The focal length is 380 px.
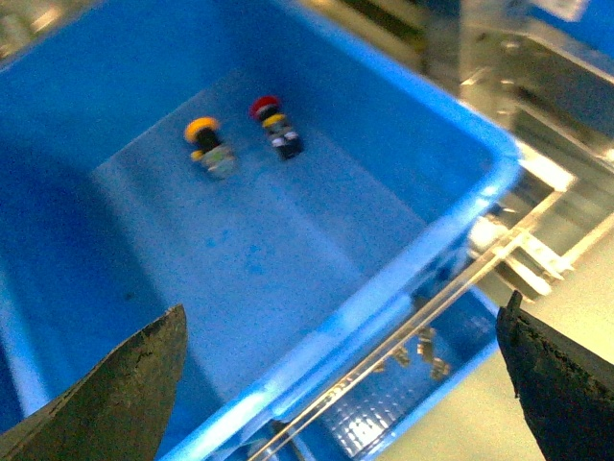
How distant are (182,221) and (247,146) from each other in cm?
12.4

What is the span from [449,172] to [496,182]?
6.7cm

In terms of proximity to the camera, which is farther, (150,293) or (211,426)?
(150,293)

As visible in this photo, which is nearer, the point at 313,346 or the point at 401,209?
the point at 313,346

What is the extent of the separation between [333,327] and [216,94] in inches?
17.14

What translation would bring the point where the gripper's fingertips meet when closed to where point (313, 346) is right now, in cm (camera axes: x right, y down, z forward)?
(-0.5, 3.6, 10.1)

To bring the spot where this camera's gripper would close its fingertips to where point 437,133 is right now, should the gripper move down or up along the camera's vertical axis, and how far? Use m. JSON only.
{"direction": "up", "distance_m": 0.093}

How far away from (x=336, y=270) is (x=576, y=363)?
12.71 inches

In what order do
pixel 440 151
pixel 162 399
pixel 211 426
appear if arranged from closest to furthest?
pixel 162 399
pixel 211 426
pixel 440 151

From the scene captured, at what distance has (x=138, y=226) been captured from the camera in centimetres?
48.5

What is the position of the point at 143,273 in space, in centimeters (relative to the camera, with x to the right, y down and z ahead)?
(-19.6, 4.5, 45.6)

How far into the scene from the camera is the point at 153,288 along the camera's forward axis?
445 millimetres

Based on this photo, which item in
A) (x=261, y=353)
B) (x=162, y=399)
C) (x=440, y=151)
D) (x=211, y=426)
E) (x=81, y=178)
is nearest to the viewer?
(x=162, y=399)

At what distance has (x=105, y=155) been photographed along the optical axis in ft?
1.730

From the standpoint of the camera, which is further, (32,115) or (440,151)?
(32,115)

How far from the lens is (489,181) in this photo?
21.9 centimetres

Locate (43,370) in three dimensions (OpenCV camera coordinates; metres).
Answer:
(-0.174, 0.089, 0.249)

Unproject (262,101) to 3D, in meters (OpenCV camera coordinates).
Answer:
(-0.057, -0.168, 0.480)

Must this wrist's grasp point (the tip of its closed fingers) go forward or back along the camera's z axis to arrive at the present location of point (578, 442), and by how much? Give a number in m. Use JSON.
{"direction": "back", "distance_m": 0.030}

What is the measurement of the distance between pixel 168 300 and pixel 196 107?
273 mm

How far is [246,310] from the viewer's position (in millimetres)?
405

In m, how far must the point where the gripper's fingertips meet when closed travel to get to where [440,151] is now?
0.213

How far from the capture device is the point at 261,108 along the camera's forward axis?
18.81 inches

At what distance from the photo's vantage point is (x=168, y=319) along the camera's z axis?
0.092m

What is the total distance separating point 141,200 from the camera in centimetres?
50.0

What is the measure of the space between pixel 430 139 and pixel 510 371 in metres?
0.218

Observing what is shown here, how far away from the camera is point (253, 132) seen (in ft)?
1.622
